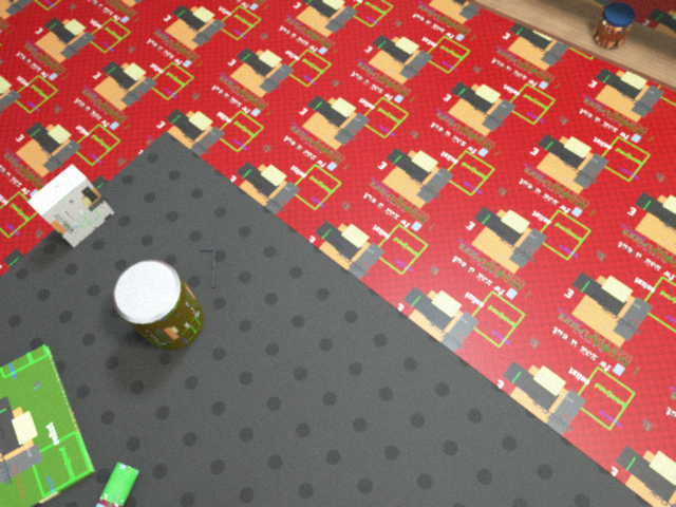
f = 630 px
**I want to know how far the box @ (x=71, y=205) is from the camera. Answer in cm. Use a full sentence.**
Seen from the camera, the box @ (x=71, y=205) lies at a depth of 77.4 centimeters.

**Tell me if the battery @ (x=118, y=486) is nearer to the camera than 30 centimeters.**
no

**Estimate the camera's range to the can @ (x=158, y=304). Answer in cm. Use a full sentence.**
Seen from the camera, the can @ (x=158, y=304) lies at a depth of 66.7 centimeters.

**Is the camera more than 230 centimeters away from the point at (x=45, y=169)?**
no

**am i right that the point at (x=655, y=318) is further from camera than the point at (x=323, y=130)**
no

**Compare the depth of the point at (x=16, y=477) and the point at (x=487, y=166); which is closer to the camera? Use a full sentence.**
Checking the point at (x=16, y=477) against the point at (x=487, y=166), the one with less depth is the point at (x=16, y=477).

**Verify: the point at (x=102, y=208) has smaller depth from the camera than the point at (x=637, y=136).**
yes

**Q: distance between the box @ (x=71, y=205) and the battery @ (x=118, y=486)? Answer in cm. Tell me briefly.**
From the box @ (x=71, y=205) to the battery @ (x=118, y=486) it is 33.9 centimeters.

